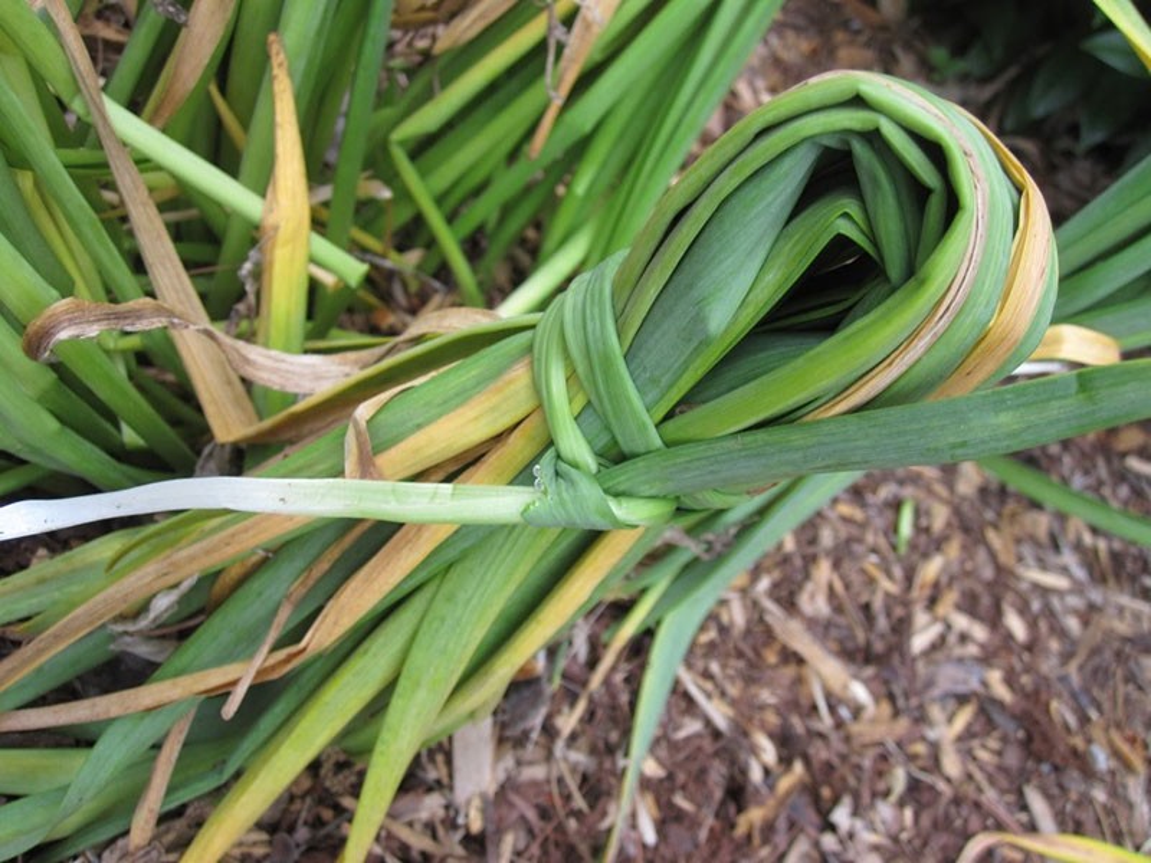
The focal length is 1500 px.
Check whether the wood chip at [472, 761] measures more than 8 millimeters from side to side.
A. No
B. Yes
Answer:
B. Yes
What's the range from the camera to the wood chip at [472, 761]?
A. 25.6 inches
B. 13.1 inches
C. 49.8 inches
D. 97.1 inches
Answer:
A. 25.6 inches
